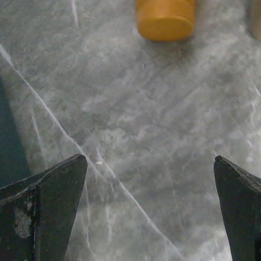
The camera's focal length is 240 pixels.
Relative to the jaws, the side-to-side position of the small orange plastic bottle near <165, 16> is 1 centimeter to the right.
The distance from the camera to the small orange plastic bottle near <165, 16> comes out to 15 centimeters.
